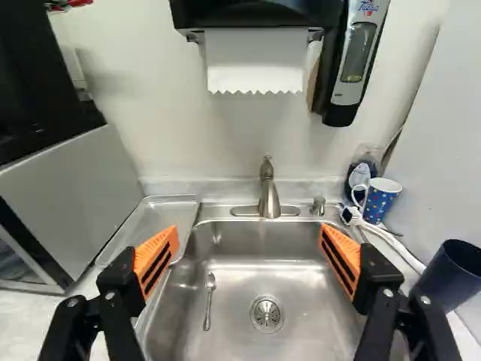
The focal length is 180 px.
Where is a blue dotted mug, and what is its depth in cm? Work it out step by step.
Pixel: (383, 191)
Opposite edges: (362, 212), (383, 178)
Size in the image = √((383 − 362)² + (212 − 178)²) = 40 px
Physical size ≈ 12.6 cm
Distance = focal length × physical size / size in the image = 180 × 12.6 / 40 = 56.7 cm
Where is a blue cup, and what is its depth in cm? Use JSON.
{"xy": [449, 280], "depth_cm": 30.2}
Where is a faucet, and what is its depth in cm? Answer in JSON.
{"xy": [269, 206], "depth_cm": 40.4}
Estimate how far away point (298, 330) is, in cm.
52.8
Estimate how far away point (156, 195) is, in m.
0.72
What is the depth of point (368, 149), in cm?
58.4
